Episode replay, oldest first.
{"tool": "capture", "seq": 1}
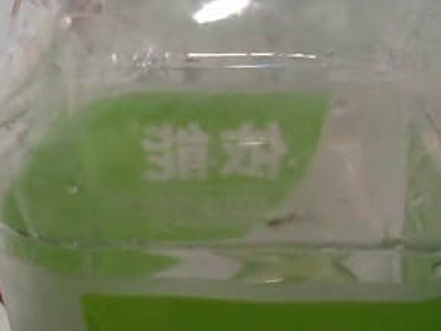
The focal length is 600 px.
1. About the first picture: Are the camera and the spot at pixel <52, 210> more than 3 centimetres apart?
yes
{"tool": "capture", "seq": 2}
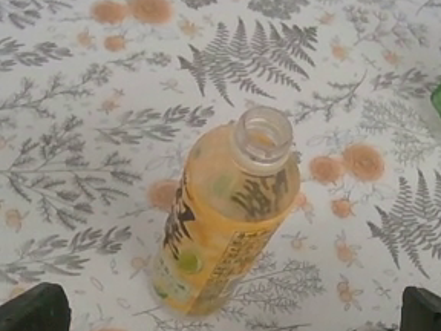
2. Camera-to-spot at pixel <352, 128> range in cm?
57.5
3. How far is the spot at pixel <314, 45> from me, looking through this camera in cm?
62.0
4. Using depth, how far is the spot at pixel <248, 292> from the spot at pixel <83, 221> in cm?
14.1
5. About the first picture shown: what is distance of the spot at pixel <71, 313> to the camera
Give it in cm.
6.7
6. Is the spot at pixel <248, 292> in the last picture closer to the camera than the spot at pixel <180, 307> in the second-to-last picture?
no
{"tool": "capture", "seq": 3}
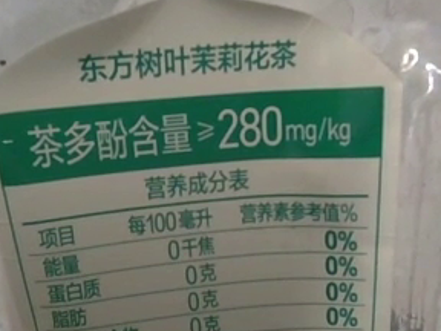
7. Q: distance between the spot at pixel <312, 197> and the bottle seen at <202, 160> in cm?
1.3
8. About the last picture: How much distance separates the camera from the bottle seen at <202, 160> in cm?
6.3
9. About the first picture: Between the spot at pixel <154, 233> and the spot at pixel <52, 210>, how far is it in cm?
1.2
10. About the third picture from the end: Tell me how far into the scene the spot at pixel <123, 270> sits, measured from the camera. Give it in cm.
6.3
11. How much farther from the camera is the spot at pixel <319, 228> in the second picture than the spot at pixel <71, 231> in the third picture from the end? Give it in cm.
44.5
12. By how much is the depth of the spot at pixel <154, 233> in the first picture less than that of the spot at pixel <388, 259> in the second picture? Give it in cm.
44.6
